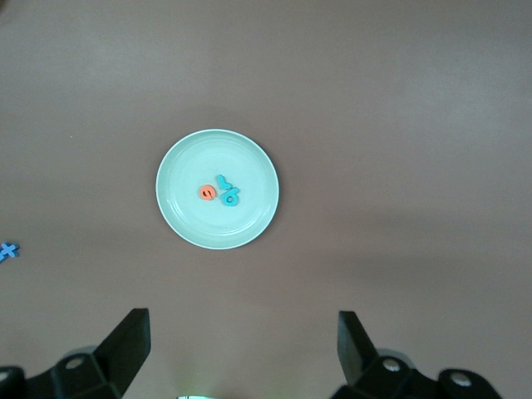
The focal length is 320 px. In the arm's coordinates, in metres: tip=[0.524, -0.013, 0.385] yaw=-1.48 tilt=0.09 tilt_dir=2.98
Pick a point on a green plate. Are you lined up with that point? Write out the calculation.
Green plate: pixel (179, 224)
Where the gripper would land: (264, 191)
Offset right in the image ≈ -0.144 m
Offset up in the image ≈ -0.054 m
Image right, in the arm's axes = (cos(yaw), sin(yaw)) = (cos(-1.48), sin(-1.48)) = (0.091, -0.996)
Image up, in the arm's axes = (-sin(yaw), cos(yaw)) = (0.996, 0.091)
Move = offset right * image right + offset up * image up = -0.144 * (0.091, -0.996) + (-0.054) * (0.996, 0.091) = (-0.067, 0.139) m
Goal = tip + move = (0.524, -0.013) + (-0.067, 0.139) = (0.457, 0.126) m
Length of the move = sqrt((-0.067)^2 + 0.139^2) = 0.154 m
Lined up (within 0.02 m)? 0.154 >= 0.02, so no
